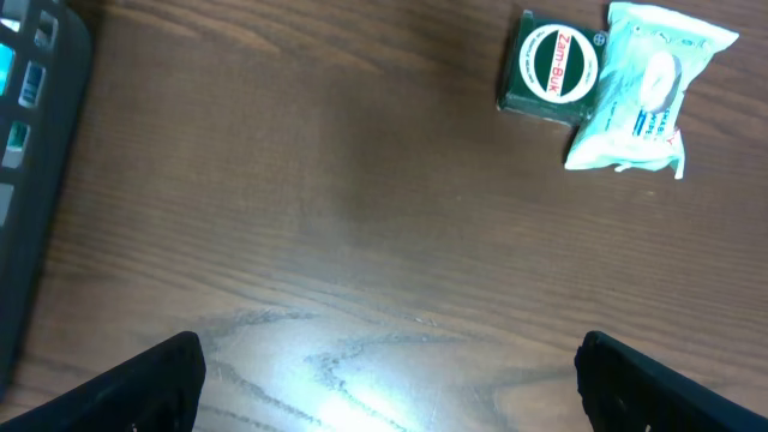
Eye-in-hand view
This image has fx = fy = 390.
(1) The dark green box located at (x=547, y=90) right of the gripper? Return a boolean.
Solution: true
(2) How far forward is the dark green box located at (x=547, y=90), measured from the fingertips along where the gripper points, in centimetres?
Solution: ~20.6 cm
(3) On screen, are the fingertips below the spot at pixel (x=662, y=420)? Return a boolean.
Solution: false
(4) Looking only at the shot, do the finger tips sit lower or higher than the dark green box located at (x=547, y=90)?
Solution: lower
